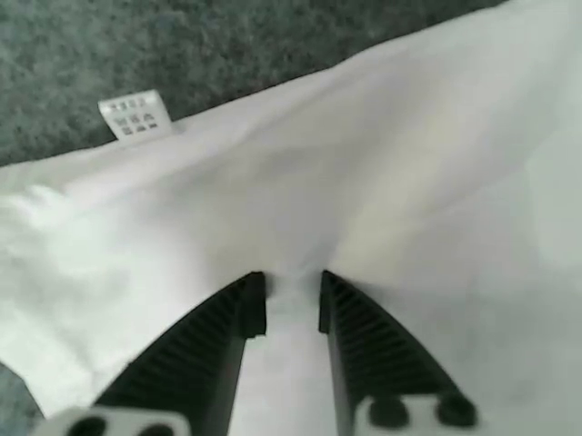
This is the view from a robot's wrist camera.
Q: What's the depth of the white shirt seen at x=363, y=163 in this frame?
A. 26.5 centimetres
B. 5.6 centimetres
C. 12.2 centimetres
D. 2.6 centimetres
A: C.
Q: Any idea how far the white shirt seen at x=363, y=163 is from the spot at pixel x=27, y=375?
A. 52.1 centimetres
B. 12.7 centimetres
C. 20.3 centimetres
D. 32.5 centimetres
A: B.
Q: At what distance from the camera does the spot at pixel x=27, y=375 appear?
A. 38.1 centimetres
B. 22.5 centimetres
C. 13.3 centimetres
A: C.
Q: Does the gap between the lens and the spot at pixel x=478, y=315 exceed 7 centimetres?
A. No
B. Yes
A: B.
